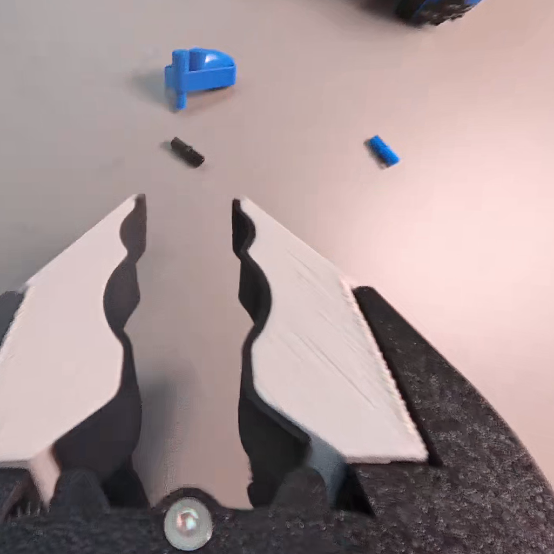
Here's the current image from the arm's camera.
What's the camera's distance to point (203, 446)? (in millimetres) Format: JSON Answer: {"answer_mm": 168}
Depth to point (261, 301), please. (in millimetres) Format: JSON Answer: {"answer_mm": 102}
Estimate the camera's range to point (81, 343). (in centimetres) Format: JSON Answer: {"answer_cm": 7.6}
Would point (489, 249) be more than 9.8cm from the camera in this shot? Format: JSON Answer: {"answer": true}
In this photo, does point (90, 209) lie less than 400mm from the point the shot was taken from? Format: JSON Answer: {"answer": true}
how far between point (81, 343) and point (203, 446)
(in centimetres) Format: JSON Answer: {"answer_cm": 10.6}
